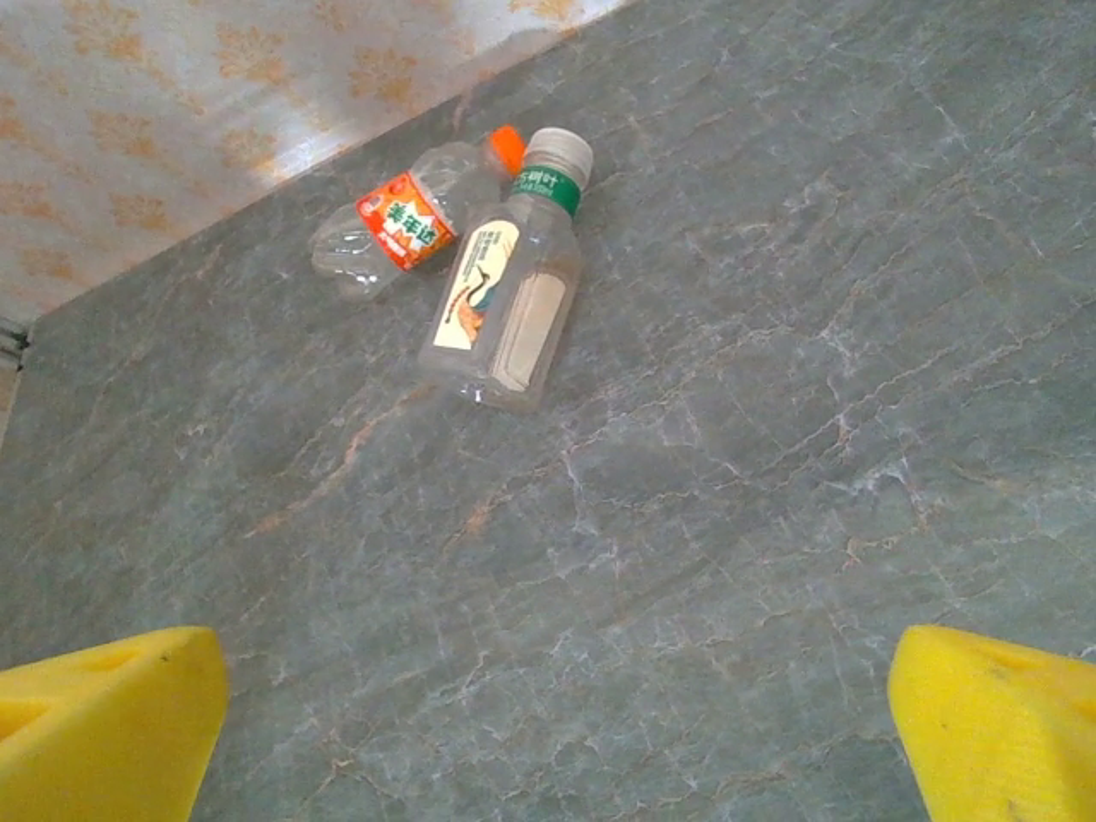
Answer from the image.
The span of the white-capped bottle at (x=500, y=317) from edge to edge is 68 mm.
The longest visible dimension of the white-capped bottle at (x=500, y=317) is 165 mm.
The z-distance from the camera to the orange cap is 426 mm.
